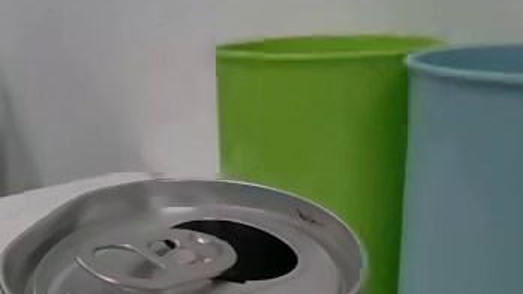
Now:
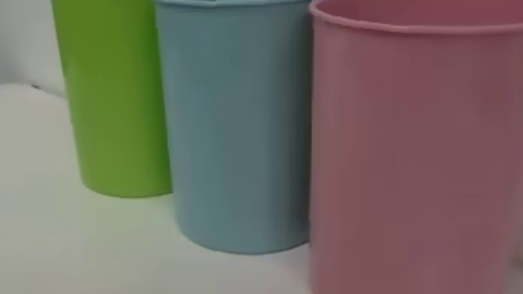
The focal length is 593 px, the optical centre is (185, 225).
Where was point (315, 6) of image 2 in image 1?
out of view
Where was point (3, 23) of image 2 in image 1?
[129, 104]
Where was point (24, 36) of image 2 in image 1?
[153, 120]
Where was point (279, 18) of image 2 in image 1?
out of view
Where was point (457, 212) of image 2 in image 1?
out of view
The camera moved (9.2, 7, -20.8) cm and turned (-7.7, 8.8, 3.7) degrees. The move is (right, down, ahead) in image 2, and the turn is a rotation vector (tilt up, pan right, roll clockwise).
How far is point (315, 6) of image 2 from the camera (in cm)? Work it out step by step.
Same point in image 1: out of view, so can't triangulate
Estimated depth ≈ 40.4 cm
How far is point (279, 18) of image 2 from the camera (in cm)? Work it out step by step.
Same point in image 1: out of view, so can't triangulate
Estimated depth ≈ 43.3 cm
